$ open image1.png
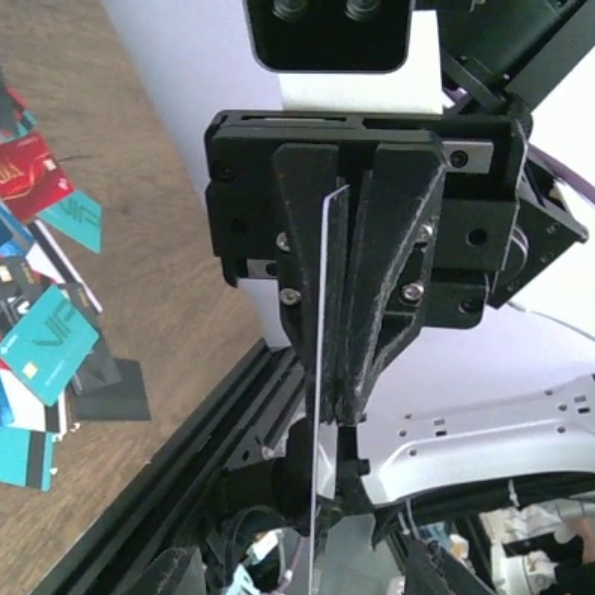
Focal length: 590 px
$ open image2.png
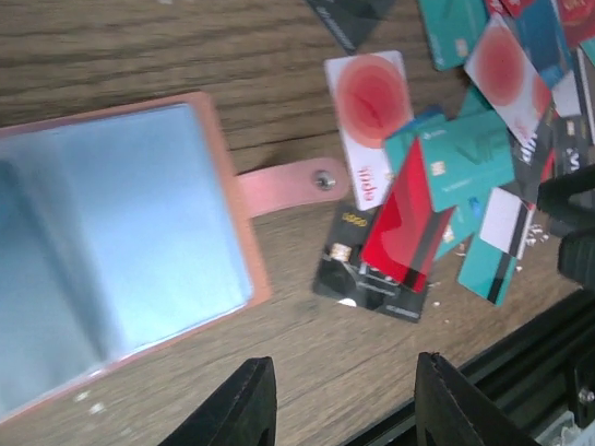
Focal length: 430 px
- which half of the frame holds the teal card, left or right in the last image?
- Right.
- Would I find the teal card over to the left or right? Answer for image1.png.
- Left.
